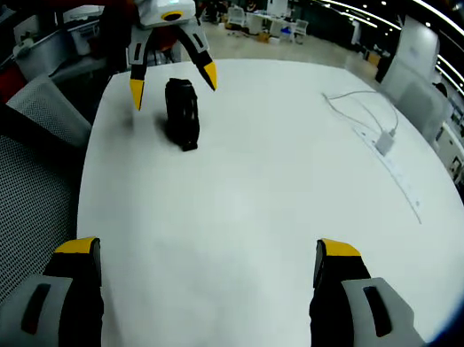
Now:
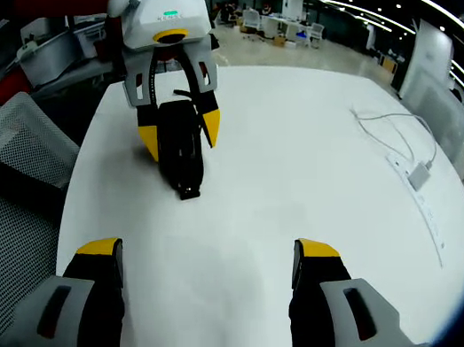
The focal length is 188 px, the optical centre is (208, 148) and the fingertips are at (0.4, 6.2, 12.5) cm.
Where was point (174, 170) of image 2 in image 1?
[178, 128]
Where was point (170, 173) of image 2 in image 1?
[173, 132]
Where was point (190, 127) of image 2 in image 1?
[191, 95]
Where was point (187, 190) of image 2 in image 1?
[188, 143]
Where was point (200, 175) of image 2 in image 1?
[197, 133]
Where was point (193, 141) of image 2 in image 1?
[193, 105]
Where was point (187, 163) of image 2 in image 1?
[188, 122]
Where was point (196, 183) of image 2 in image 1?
[194, 138]
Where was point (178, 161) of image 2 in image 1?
[182, 121]
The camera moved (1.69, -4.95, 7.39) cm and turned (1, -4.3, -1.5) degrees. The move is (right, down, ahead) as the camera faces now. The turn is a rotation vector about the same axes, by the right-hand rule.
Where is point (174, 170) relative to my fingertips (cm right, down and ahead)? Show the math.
Match in image 1: (178, 128)
Lens distortion: small
With the camera's turn undone = (178, 128) rotated by (-1, 4.3, 1.5) degrees = (193, 131)
Shift in y = 131 - 170 = -39 px
Pixels from centre = 131 - 148 = -17 px
Depth = (focal length × move down - pixels from centre × move ahead) / shift = (188 × (-4.95) - (-17) × 7.39) / (-39) = (-930.6 - (-125.63)) / (-39) = -804.97 / (-39) = 20.6 cm
Right of the camera = (x - centre x) × depth / focal length = (174 - 208) × 20.6 / 188 = -3.7 cm
Down from the camera = (y - centre y) × depth / focal length = (170 - 148) × 20.6 / 188 = 2.4 cm
From the fingertips = (right, down, depth) - fingertips = (-3.7, 2.4, 20.6) - (0.4, 6.2, 12.5) = (-4.1, -3.8, 8.1) cm
Is that point where the fingertips would close? no
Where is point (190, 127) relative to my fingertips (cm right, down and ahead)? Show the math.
Match in image 1: (191, 95)
Lens distortion: small
With the camera's turn undone = (191, 95) rotated by (-1, 4.3, 1.5) degrees = (207, 98)
Shift in y = 98 - 127 = -29 px
Pixels from centre = 98 - 148 = -50 px
Depth = (focal length × move down - pixels from centre × move ahead) / shift = (188 × (-4.95) - (-50) × 7.39) / (-29) = (-930.6 - (-369.5)) / (-29) = -561.1 / (-29) = 19.3 cm
Right of the camera = (x - centre x) × depth / focal length = (190 - 208) × 19.3 / 188 = -1.8 cm
Down from the camera = (y - centre y) × depth / focal length = (127 - 148) × 19.3 / 188 = -2.2 cm
From the fingertips = (right, down, depth) - fingertips = (-1.8, -2.2, 19.3) - (0.4, 6.2, 12.5) = (-2.2, -8.4, 6.8) cm
Is that point where the fingertips would close? no
